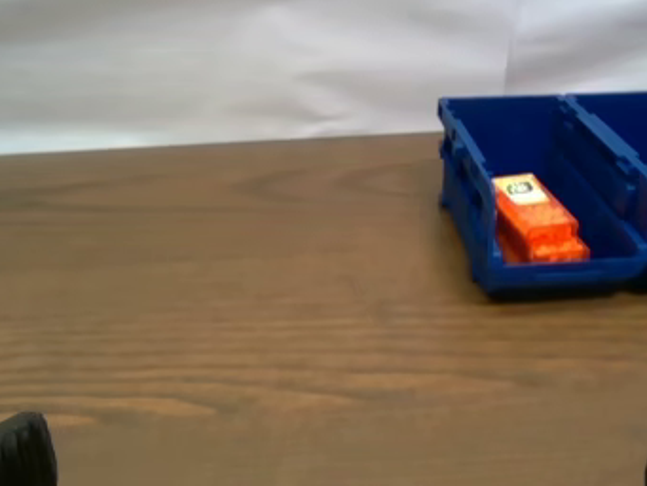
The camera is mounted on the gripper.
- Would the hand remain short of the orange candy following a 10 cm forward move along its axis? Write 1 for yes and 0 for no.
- 1
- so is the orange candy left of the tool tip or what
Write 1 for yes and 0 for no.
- 0
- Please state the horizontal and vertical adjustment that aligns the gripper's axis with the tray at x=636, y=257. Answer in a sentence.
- It's 16.2 cm right and 10.4 cm down in the gripper's frame.
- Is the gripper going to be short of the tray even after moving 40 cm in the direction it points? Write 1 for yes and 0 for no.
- 0
